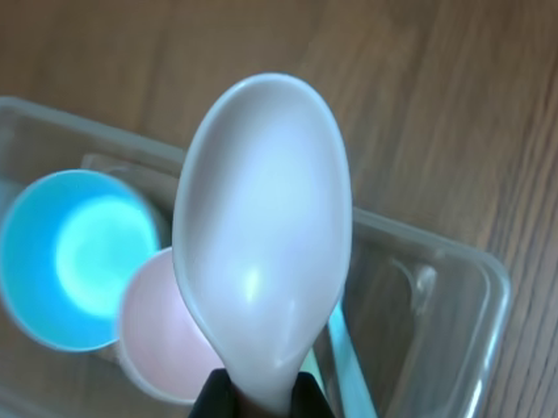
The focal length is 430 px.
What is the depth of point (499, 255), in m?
0.295
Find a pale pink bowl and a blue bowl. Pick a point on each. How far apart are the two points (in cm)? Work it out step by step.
Pale pink bowl: pixel (168, 356), depth ~ 20.4 cm
Blue bowl: pixel (78, 235), depth ~ 33.4 cm
Offset in the image plane ~ 11.8 cm
Depth offset = 33.4 - 20.4 = 13.0 cm
Straight-line distance = sqrt(offset in the image plane**2 + depth offset**2) = sqrt(11.8**2 + 13.0**2) = 17.6 cm
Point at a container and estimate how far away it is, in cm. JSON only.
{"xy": [426, 302], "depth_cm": 30.4}
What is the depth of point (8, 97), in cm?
36.7
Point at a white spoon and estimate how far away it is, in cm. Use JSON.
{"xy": [261, 214], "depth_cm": 10.3}
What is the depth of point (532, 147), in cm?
29.1
